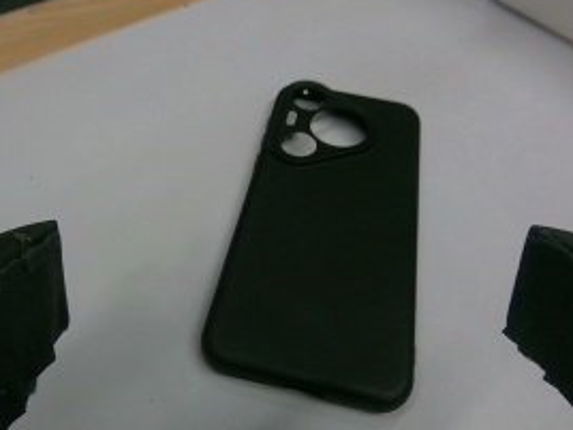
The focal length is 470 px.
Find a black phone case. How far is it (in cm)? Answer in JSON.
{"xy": [308, 330], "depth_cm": 17.1}
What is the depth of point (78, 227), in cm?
20.7
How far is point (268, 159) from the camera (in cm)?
22.0
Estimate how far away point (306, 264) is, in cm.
18.7
